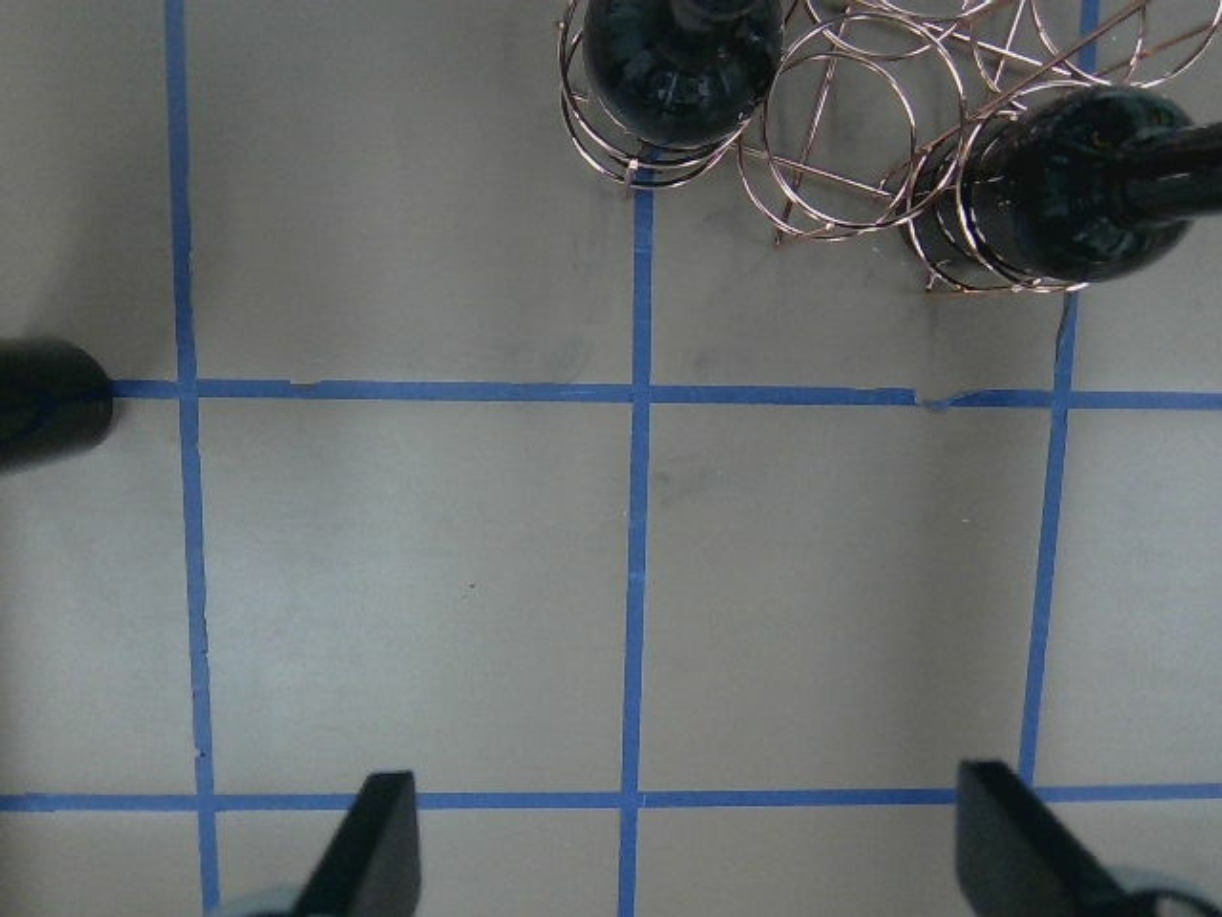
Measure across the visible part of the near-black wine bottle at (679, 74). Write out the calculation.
Real size: about 6.6 cm
Endpoints: (589, 74), (774, 74)
Size in pixels = 774 - 589 = 185 px
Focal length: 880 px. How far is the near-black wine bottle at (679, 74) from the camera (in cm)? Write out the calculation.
Depth = focal length * real size / size in pixels = 880 * 6.6 / 185 = 31.4 cm
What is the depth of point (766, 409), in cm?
48.8
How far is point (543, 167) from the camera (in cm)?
46.4
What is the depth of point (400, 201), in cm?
46.3
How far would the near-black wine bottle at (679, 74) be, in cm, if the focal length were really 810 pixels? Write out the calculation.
Depth = focal length * real size / size in pixels = 810 * 6.6 / 185 = 28.9 cm
